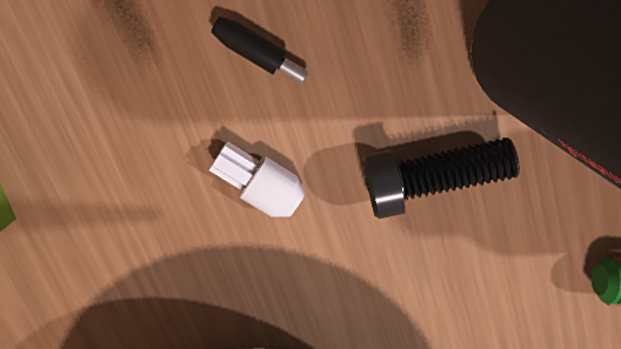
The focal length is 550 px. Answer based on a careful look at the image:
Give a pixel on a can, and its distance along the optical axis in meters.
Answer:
[595, 69], 0.110 meters

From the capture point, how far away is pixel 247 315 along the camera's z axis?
24.0 cm

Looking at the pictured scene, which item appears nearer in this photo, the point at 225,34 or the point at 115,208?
the point at 225,34

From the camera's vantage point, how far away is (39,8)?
0.645 ft

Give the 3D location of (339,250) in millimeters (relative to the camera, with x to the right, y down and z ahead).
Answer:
(12, 32, 229)

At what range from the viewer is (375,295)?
23.6cm

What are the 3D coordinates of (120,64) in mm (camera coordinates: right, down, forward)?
(-71, -41, 203)

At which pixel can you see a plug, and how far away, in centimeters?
(259, 181), 20.4 centimeters

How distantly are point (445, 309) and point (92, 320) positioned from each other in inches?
6.11

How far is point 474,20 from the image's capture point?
0.197 metres

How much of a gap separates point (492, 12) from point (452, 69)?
0.028 meters

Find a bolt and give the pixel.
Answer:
[435, 173]

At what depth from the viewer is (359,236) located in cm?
22.6

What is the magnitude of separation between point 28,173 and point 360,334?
0.155m

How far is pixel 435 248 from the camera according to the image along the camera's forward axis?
228 millimetres

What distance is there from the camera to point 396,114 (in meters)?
0.209

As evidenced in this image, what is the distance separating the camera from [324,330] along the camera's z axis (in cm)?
24.2

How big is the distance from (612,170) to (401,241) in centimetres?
12.1

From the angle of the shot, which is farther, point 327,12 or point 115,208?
point 115,208
